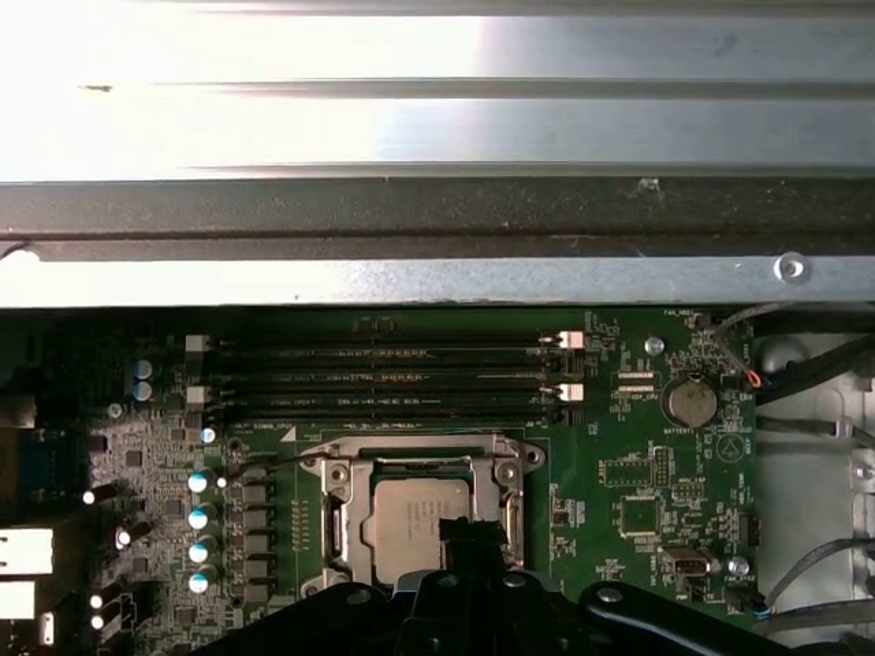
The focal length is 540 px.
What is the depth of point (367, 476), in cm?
22.0
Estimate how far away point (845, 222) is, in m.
0.080
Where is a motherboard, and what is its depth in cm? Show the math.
Position in the image: (280, 454)
Opposite edges: (86, 487), (752, 453)
Size in the image = sqrt((752 - 86)^2 + (487 - 453)^2) = 667 px
Real size ≈ 28.4 cm
Depth = focal length * real size / size in the image = 540 * 28.4 / 667 = 23.0 cm
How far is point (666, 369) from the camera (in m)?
0.229
